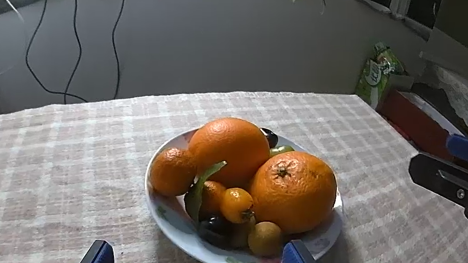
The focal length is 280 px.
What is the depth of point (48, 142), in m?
0.308
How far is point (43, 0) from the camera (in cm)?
44.7
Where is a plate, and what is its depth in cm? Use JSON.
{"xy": [166, 209], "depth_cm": 22.0}
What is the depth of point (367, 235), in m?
0.244
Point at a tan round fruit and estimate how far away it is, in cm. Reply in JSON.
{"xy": [266, 238], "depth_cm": 19.4}
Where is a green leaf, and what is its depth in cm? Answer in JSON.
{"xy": [192, 201], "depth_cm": 21.4}
